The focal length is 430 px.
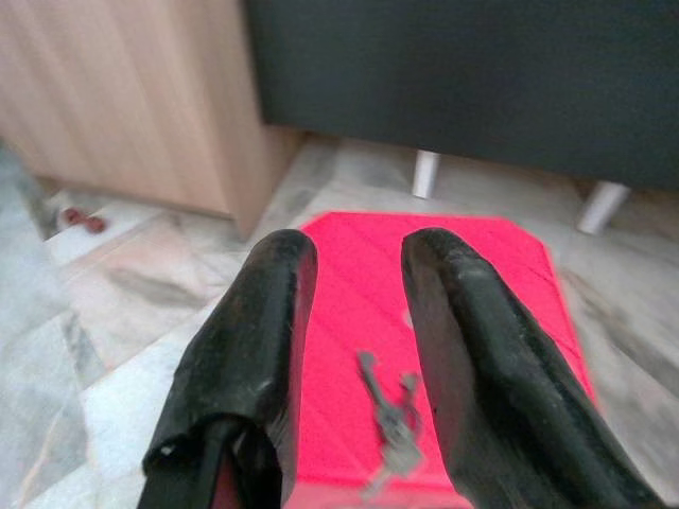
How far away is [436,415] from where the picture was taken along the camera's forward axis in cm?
8.2

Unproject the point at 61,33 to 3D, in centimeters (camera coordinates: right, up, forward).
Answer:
(-45.3, 35.0, 70.4)

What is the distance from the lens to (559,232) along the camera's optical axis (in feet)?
3.377

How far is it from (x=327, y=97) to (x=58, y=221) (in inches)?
29.75

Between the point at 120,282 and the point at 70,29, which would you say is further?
the point at 120,282

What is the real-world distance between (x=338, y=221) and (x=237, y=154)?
492mm

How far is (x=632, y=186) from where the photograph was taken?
2.655 feet

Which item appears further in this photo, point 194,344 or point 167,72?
point 167,72

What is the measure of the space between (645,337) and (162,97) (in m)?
1.041

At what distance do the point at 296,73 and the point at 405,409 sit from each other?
27.78 inches

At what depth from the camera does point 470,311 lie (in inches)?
2.55

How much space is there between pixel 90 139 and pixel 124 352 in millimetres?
446

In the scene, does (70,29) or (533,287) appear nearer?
(533,287)

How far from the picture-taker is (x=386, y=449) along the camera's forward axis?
0.991 feet

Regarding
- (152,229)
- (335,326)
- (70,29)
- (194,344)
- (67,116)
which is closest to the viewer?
(194,344)

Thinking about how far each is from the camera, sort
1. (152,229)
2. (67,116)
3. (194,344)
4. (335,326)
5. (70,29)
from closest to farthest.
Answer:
(194,344), (335,326), (70,29), (67,116), (152,229)

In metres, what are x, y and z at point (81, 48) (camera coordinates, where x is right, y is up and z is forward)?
(-0.428, 0.332, 0.716)

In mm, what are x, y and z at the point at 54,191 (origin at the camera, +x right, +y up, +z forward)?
(-749, 145, 1133)

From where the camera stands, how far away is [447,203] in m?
1.098

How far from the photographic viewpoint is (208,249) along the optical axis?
1009 mm

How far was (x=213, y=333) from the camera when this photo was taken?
0.205 feet

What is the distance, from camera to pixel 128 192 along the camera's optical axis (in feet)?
3.286

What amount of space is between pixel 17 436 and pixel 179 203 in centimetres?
52.9
